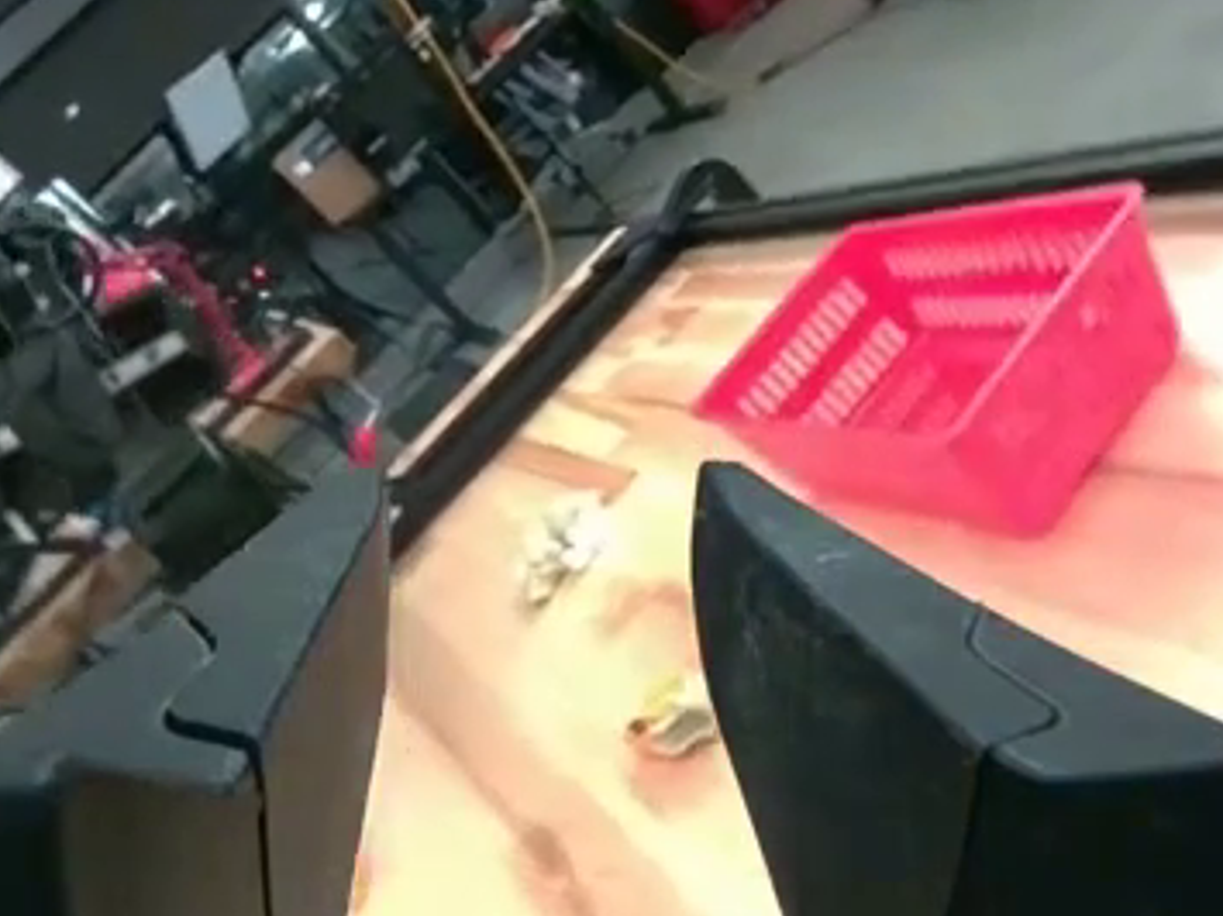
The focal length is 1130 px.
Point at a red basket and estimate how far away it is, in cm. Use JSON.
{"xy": [935, 383], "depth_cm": 45.4}
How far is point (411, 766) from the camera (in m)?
0.532
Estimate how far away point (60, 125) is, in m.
4.276
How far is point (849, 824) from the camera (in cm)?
7.5
